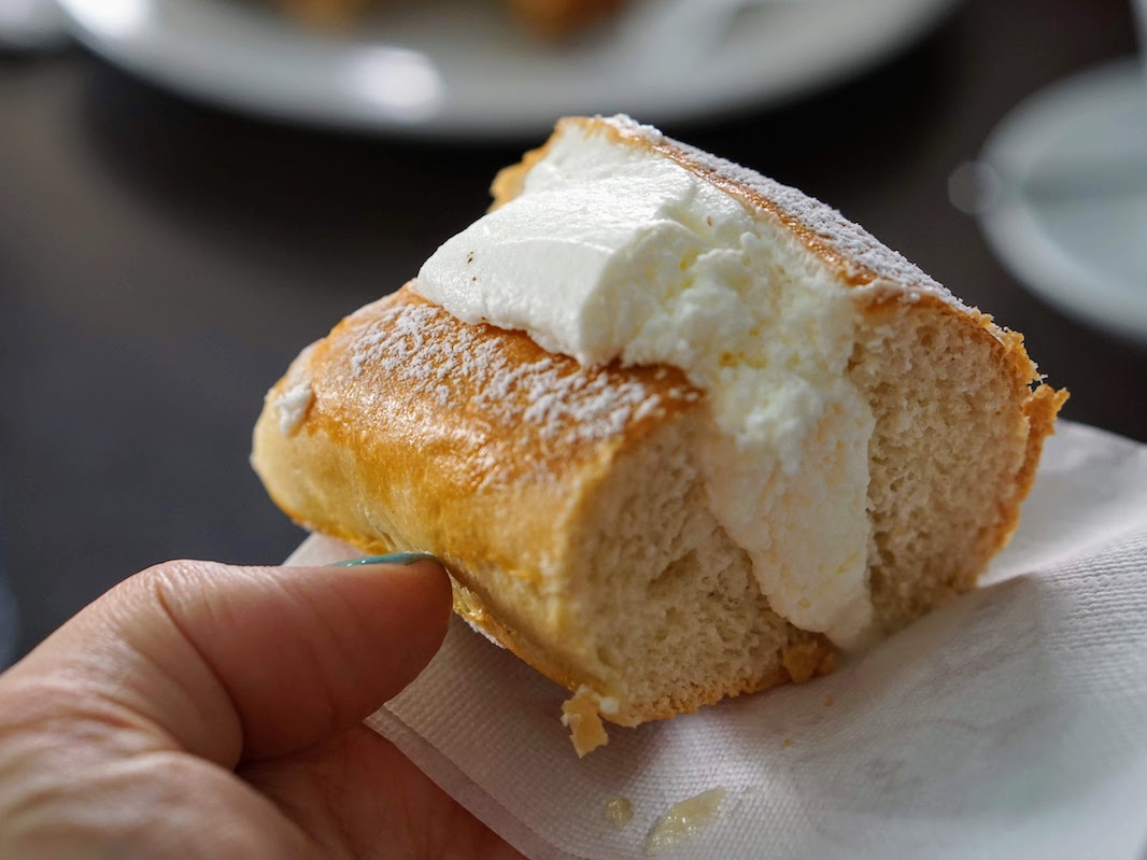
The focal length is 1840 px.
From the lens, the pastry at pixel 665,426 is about 200 mm away.
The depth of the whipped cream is 206 mm.
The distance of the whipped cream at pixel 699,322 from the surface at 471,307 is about 29 mm.
